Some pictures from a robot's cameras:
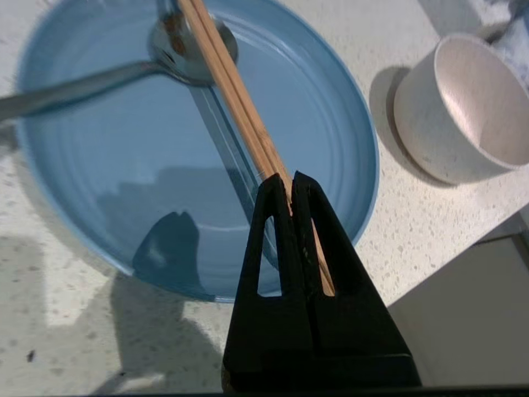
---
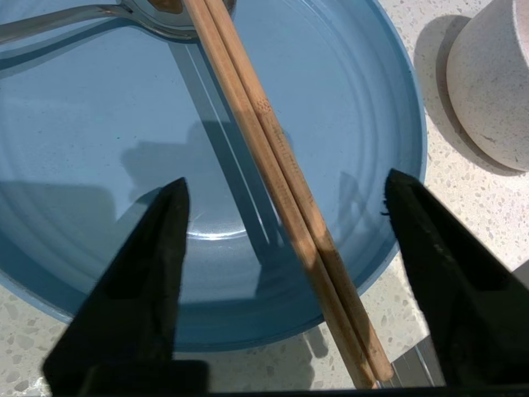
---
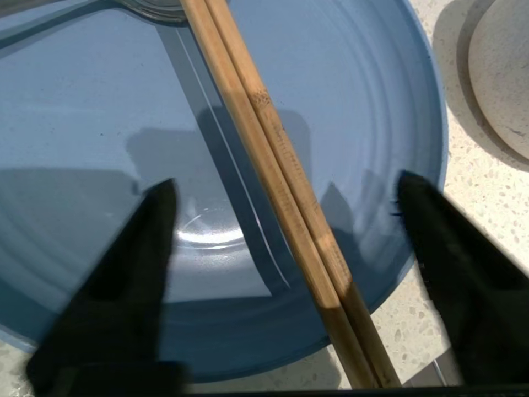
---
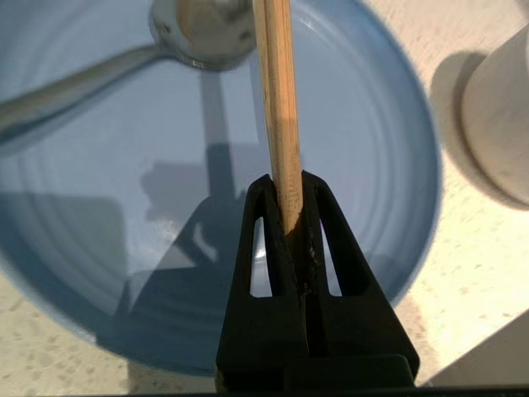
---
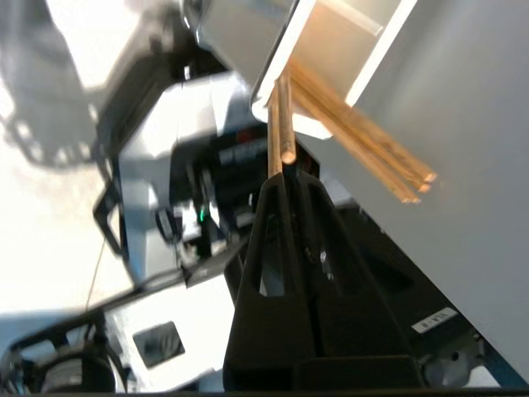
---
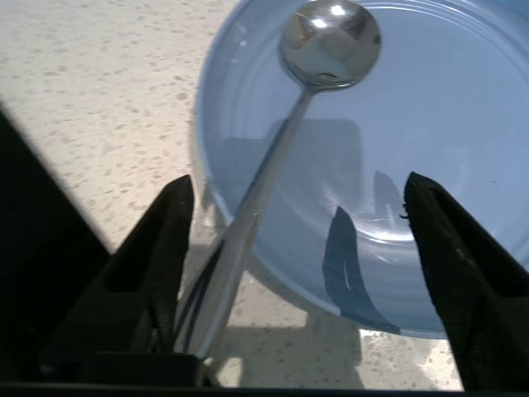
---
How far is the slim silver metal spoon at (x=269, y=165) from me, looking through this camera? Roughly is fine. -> The camera sees the slim silver metal spoon at (x=269, y=165) at a depth of 16 centimeters.
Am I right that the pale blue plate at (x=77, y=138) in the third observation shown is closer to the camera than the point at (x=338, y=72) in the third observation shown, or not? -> Yes.
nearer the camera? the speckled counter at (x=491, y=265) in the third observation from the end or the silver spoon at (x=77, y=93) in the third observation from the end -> The nearer to the camera, of the speckled counter at (x=491, y=265) in the third observation from the end and the silver spoon at (x=77, y=93) in the third observation from the end, is the silver spoon.
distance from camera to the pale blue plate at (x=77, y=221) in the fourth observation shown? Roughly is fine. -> Along the camera's viewing axis, the pale blue plate at (x=77, y=221) in the fourth observation shown is 13 centimeters out.
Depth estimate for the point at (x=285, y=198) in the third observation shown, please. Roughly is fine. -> Along the camera's viewing axis, the point at (x=285, y=198) in the third observation shown is 11 centimeters out.
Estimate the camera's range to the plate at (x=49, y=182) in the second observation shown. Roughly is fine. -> The plate at (x=49, y=182) in the second observation shown appears at a camera distance of 13 centimeters.
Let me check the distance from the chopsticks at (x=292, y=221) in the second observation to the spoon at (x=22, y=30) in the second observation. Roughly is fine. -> The direct distance between the chopsticks at (x=292, y=221) in the second observation and the spoon at (x=22, y=30) in the second observation works out to 12 centimeters.
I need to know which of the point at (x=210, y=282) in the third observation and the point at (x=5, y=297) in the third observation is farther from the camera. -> Of the point at (x=210, y=282) in the third observation and the point at (x=5, y=297) in the third observation, the more distant from the viewpoint is the point at (x=210, y=282) in the third observation.
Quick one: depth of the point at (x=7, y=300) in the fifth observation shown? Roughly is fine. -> The depth of the point at (x=7, y=300) in the fifth observation shown is 92 centimeters.
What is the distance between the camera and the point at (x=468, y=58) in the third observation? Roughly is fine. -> The distance between the camera and the point at (x=468, y=58) in the third observation comes out to 20 centimeters.
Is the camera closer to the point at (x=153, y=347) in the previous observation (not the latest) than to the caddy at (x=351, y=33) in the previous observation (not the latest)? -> No.
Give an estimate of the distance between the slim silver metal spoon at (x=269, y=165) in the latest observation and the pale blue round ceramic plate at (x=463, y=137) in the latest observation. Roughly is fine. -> Measured in 3D, the distance from the slim silver metal spoon at (x=269, y=165) in the latest observation to the pale blue round ceramic plate at (x=463, y=137) in the latest observation is 9 centimeters.
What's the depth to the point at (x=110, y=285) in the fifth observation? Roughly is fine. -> The point at (x=110, y=285) in the fifth observation is at a depth of 103 centimeters.
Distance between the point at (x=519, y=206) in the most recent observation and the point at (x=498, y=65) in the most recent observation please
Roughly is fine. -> From the point at (x=519, y=206) in the most recent observation to the point at (x=498, y=65) in the most recent observation it is 7 centimeters.
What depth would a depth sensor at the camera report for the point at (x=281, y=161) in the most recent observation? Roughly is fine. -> The estimated depth of the point at (x=281, y=161) in the most recent observation from the camera is 16 centimeters.
